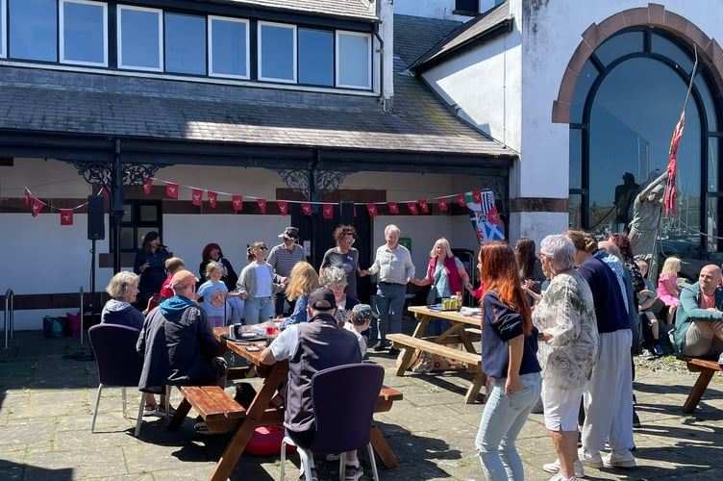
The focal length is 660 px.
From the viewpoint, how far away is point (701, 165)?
539 inches

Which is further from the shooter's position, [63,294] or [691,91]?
[691,91]

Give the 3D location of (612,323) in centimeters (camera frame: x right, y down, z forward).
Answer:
(182, 60, 481)

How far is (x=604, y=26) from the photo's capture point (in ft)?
41.4

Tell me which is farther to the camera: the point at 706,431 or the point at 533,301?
the point at 533,301

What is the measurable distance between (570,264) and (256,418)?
2.32m

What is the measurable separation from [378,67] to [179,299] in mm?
9062

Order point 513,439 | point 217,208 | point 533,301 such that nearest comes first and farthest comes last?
point 513,439 → point 533,301 → point 217,208

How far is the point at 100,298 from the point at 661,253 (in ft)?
34.2

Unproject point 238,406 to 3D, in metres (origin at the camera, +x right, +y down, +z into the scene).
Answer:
(-0.85, 1.15, 4.61)

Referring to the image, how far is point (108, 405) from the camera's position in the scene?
6367 mm

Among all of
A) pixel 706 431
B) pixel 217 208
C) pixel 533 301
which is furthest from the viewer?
pixel 217 208

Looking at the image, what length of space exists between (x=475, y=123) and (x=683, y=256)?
4.88 meters

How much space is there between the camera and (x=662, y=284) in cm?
978

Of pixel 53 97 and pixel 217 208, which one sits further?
pixel 217 208

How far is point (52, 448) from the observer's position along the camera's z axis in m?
5.07

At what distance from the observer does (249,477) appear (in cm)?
459

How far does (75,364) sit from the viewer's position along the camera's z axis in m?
8.31

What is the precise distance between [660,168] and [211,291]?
9.60 meters

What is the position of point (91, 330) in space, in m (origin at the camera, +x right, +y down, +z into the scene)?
(-2.16, 0.72, 5.33)

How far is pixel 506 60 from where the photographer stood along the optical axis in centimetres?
1250

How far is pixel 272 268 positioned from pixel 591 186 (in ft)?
23.1

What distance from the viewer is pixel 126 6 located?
37.5ft
